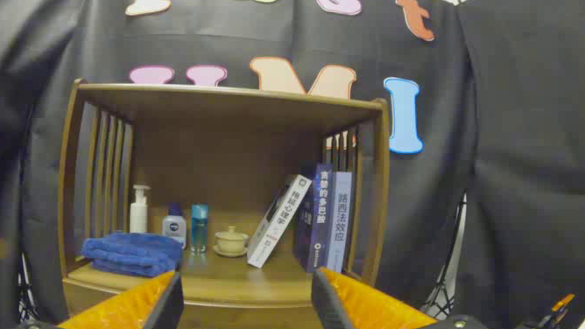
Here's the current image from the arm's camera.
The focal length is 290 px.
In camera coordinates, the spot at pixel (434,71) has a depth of 1.004 m.
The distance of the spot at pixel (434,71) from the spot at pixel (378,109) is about 0.742 m.
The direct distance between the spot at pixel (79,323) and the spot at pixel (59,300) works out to 0.980 m.
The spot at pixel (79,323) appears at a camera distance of 0.063 m.
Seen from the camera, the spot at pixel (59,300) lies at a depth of 0.604 m.
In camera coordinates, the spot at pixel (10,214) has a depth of 0.539 m.
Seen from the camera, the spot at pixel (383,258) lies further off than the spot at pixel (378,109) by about 0.427 m.
